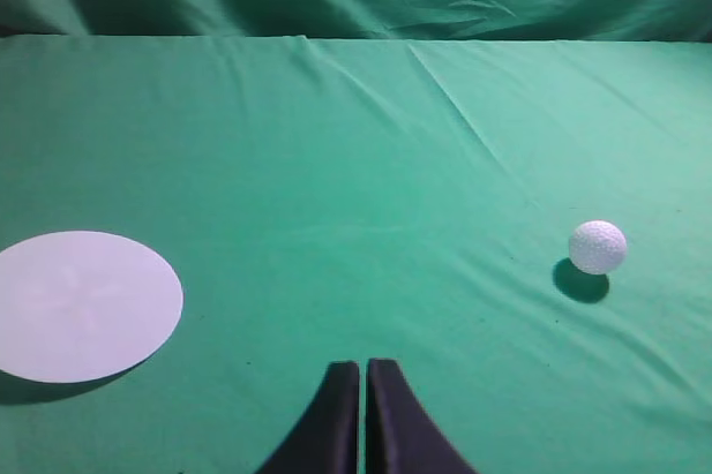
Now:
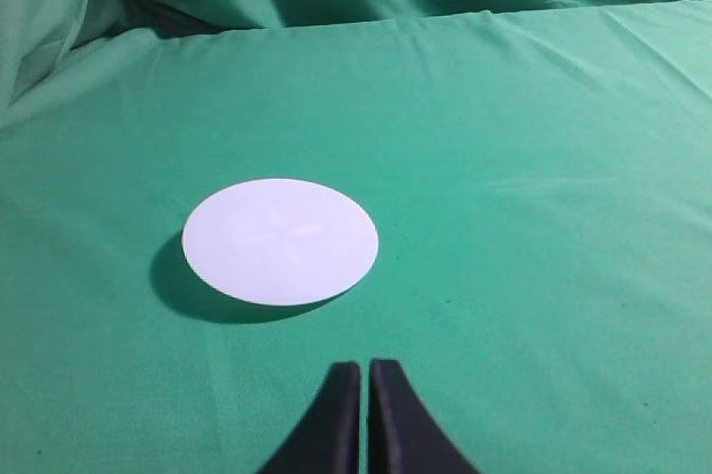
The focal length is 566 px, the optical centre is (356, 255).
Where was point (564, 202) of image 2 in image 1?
[359, 252]
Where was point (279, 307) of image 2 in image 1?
[71, 384]
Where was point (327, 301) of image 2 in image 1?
[124, 373]
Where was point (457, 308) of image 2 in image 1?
[256, 369]
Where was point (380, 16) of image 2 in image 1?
[195, 31]
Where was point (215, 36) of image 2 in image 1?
[6, 40]
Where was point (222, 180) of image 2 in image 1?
[10, 228]
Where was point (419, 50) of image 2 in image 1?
[234, 75]
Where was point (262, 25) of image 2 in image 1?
[63, 31]
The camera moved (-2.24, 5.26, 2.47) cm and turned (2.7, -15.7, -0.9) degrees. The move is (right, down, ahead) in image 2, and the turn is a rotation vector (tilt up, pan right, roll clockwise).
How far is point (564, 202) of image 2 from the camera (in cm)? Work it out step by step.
In image 1: (359, 252)
Lens distortion: small
With the camera's turn undone = (359, 252) rotated by (-2.7, 15.7, 0.9) degrees = (518, 281)
Shift in y = 281 − 202 = 79 px
Pixels from centre = 281 − 255 = 26 px
Depth = (focal length × move down − pixels from centre × move ahead) / shift = (566 × 5.26 − 26 × 2.47) / 79 = (2977.16 − 64.22) / 79 = 2912.94 / 79 = 36.9 cm
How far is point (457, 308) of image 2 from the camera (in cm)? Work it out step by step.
In image 1: (256, 369)
Lens distortion: small
With the camera's turn undone = (256, 369) rotated by (-2.7, 15.7, 0.9) degrees = (410, 395)
Shift in y = 395 − 308 = 87 px
Pixels from centre = 395 − 255 = 140 px
Depth = (focal length × move down − pixels from centre × move ahead) / shift = (566 × 5.26 − 140 × 2.47) / 87 = (2977.16 − 345.8) / 87 = 2631.36 / 87 = 30.2 cm
